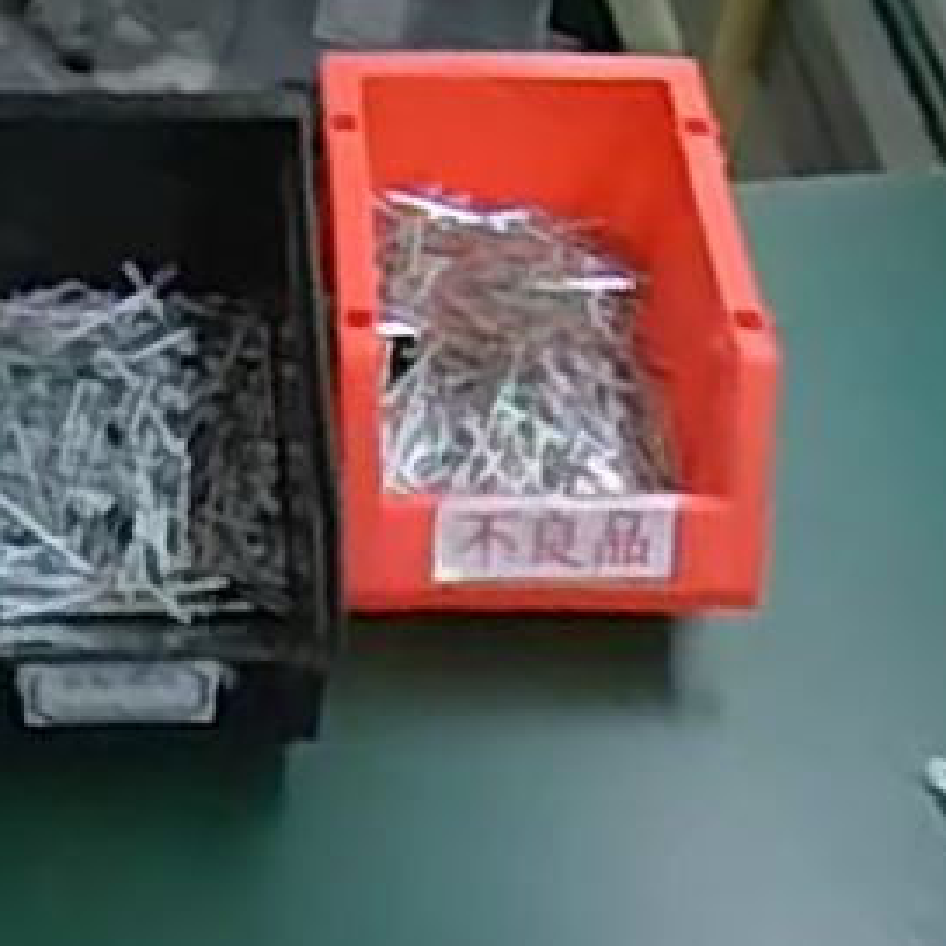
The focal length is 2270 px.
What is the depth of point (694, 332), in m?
0.571
